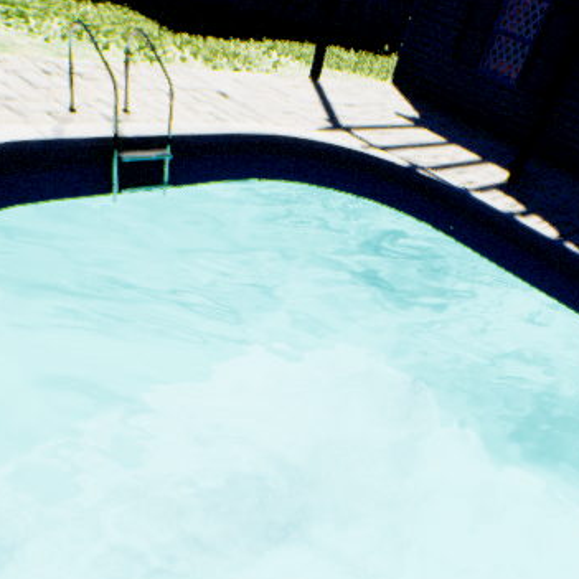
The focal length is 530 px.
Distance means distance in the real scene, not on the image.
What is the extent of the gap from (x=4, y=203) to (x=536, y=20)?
11.0 meters

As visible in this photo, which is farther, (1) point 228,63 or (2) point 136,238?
(1) point 228,63

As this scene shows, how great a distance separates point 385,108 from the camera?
11465mm

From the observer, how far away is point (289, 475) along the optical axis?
19.4 feet

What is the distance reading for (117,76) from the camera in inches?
328

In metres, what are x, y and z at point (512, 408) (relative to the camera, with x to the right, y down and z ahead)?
(3.58, 1.91, 8.00)

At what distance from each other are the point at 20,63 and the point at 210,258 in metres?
3.32

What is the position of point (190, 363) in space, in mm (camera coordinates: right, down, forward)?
(-1323, 1051, 7236)

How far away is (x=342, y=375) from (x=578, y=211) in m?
4.97

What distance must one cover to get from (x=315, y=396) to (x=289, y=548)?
2434 millimetres

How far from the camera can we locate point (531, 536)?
19.2 feet

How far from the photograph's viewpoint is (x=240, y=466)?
5907 millimetres

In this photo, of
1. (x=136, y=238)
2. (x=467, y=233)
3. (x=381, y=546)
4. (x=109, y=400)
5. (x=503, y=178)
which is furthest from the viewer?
(x=503, y=178)

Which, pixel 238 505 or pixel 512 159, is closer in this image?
pixel 238 505

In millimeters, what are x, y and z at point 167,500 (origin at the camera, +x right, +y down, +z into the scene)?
(-1266, 2213, 5328)

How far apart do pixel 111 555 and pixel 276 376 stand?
130 inches

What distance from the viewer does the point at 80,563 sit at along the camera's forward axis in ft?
15.1

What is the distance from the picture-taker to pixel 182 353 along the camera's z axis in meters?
7.38

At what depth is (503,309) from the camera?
7.86 meters

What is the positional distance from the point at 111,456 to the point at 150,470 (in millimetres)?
458

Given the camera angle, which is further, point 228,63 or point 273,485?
point 228,63

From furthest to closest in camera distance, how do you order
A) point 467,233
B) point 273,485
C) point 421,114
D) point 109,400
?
point 421,114
point 467,233
point 109,400
point 273,485

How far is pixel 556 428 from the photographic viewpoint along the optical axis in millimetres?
7591
